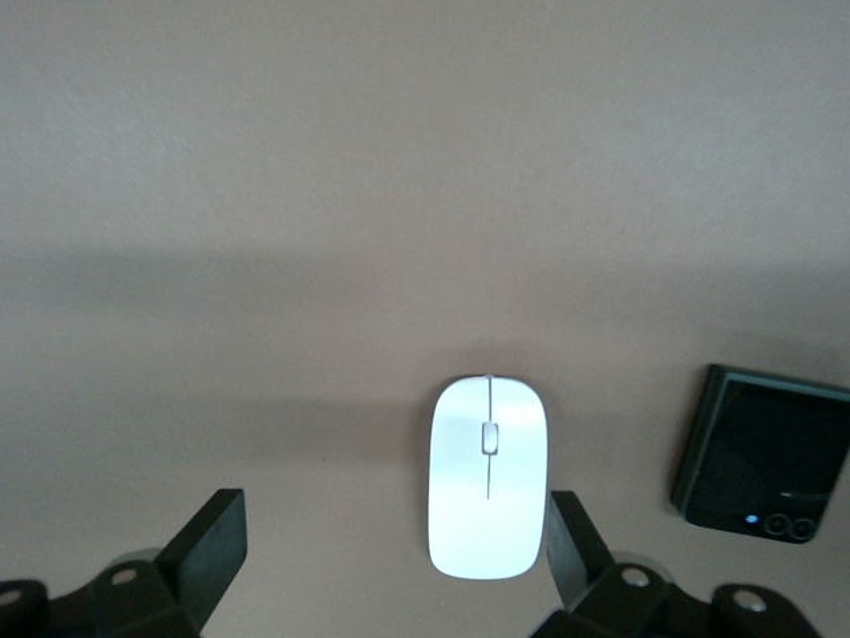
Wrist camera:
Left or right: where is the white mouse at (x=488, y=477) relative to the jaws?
Right
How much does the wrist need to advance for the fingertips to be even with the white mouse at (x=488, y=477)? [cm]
8.0 cm
